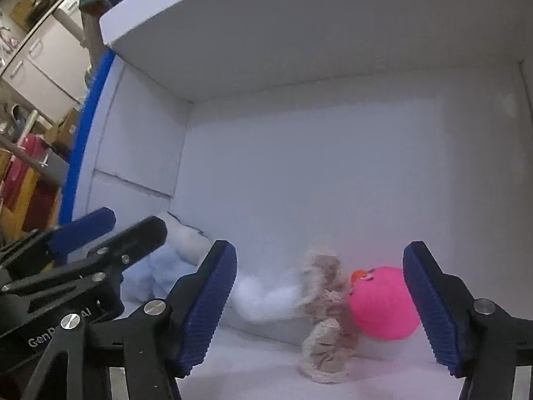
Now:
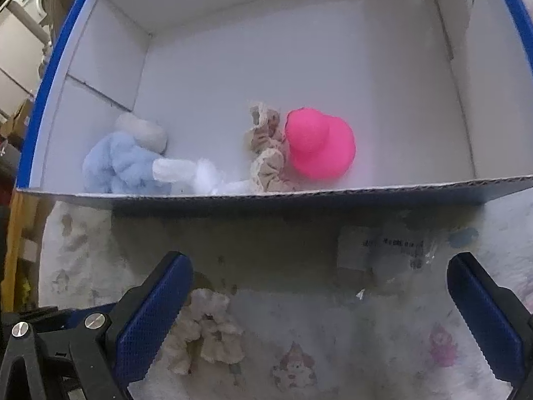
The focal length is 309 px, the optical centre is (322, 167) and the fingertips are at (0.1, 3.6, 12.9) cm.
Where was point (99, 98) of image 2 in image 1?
[135, 189]
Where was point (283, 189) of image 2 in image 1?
[337, 369]
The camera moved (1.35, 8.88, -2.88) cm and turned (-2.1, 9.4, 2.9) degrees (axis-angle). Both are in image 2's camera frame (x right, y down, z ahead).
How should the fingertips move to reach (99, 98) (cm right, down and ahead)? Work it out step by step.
In image 1: (135, 189)
Lens distortion: too large to triangulate
Estimated depth ≈ 24.1 cm
Right of the camera ≈ -21.9 cm
Down from the camera ≈ -6.9 cm
Offset = (right, down, depth) − fingertips = (-21.9, -6.9, 24.1) − (0.1, 3.6, 12.9) = (-22.0, -10.5, 11.2) cm
Is that point where the fingertips would close? no
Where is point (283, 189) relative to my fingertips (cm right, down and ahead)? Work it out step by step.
In image 1: (337, 369)
Lens distortion: too large to triangulate
Estimated depth ≈ 17.2 cm
Right of the camera = (x − centre x) × depth / focal length = (283 − 322) × 17.2 / 309 = -2.2 cm
Down from the camera = (y − centre y) × depth / focal length = (189 − 167) × 17.2 / 309 = 1.2 cm
Offset = (right, down, depth) − fingertips = (-2.2, 1.2, 17.2) − (0.1, 3.6, 12.9) = (-2.3, -2.4, 4.3) cm
Is that point where the fingertips would close? no
